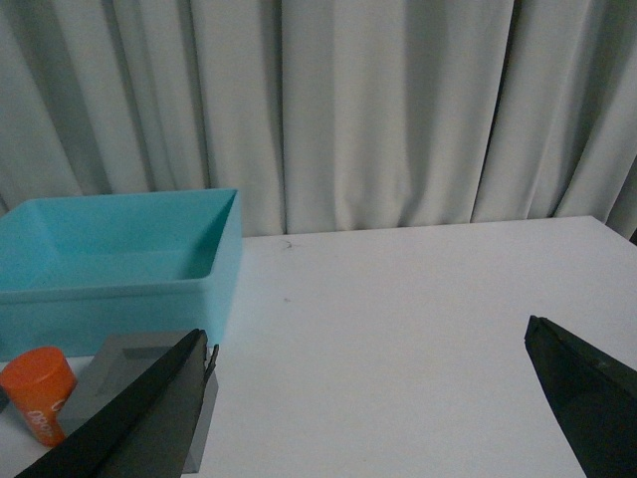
The lateral shift required before the jaws line up with the cylinder at pixel (40, 393) is 0.235 meters left.
Measured at the fingertips, my distance to the square-recess cube at pixel (124, 363) is 0.316 meters.
Looking down the gripper's axis, the fingertips are behind the cylinder at pixel (40, 393) by 0.139 meters.
